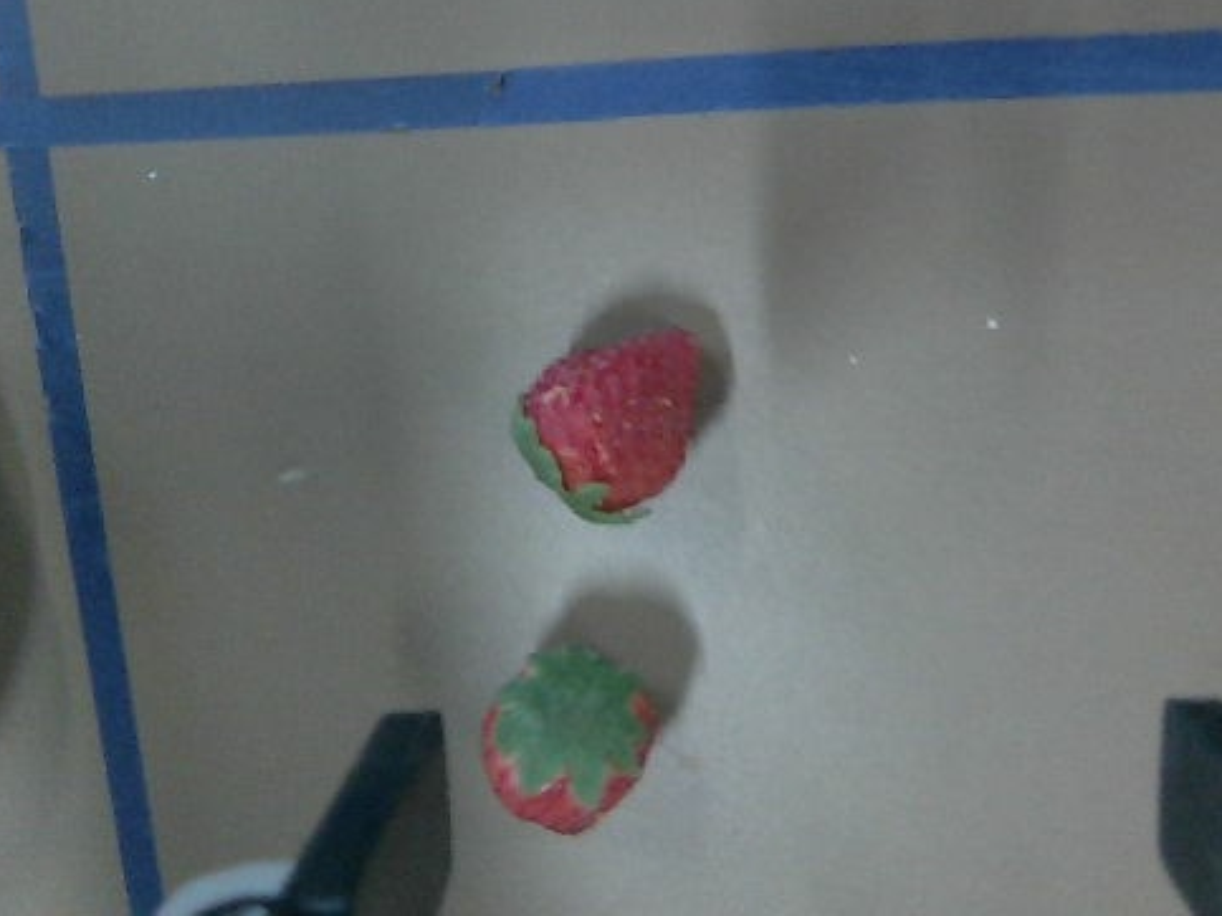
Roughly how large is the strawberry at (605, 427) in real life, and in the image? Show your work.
Actual size ≈ 3.7 cm
Opposite edges: (554, 487), (688, 332)
Size in pixels = √((688 − 554)² + (487 − 332)²) = 205 px
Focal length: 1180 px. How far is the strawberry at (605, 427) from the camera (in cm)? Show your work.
Distance = focal length × actual size / size in pixels = 1180 × 3.7 / 205 = 21.3 cm
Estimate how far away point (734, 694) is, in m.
0.230
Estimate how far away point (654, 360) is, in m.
0.202
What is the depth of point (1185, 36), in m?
0.190
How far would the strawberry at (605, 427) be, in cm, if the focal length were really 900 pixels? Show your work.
Distance = focal length × actual size / size in pixels = 900 × 3.7 / 205 = 16.2 cm
